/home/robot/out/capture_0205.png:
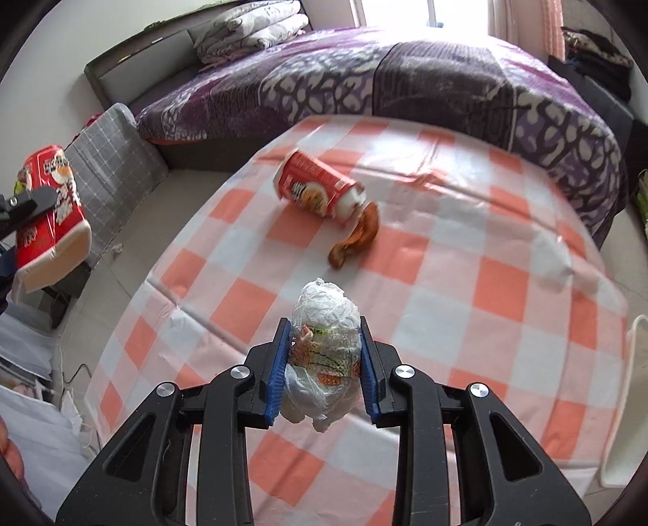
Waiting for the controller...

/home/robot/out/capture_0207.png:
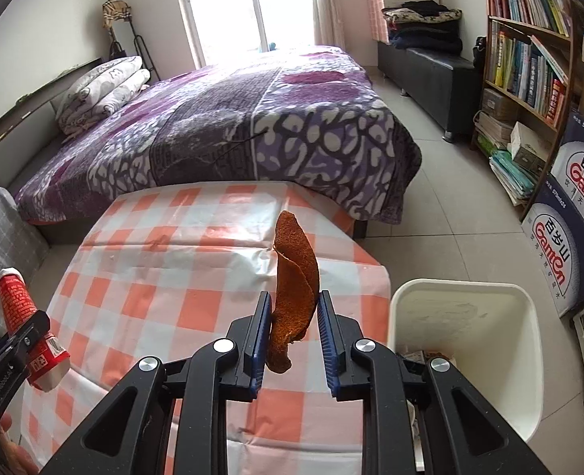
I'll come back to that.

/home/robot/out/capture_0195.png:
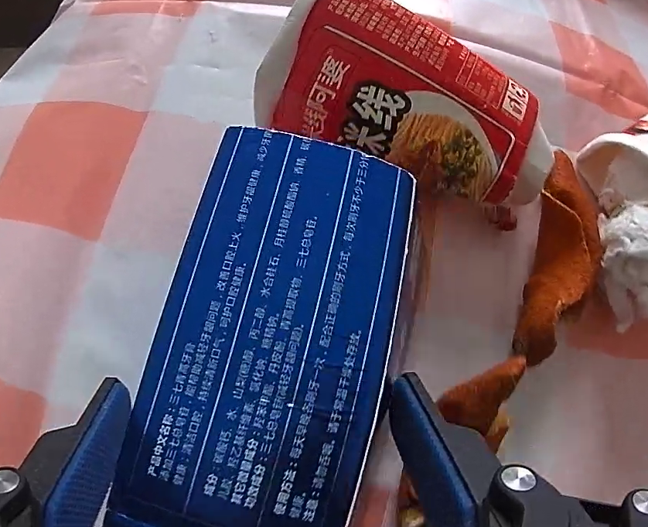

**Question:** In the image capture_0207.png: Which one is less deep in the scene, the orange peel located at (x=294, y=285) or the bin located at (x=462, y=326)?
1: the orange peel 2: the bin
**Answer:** 1

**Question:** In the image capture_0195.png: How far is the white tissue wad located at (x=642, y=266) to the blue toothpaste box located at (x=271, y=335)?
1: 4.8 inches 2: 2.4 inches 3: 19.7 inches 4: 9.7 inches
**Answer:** 1

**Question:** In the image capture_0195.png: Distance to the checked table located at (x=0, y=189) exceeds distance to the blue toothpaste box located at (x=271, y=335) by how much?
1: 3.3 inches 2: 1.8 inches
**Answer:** 2

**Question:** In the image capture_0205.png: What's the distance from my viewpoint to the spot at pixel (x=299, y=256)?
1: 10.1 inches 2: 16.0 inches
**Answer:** 1

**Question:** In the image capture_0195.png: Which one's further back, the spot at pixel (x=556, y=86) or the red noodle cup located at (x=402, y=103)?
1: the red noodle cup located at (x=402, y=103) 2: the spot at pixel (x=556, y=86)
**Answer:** 2

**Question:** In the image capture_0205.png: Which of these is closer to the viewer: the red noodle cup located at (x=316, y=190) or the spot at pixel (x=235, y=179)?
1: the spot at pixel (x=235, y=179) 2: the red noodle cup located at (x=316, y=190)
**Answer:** 2

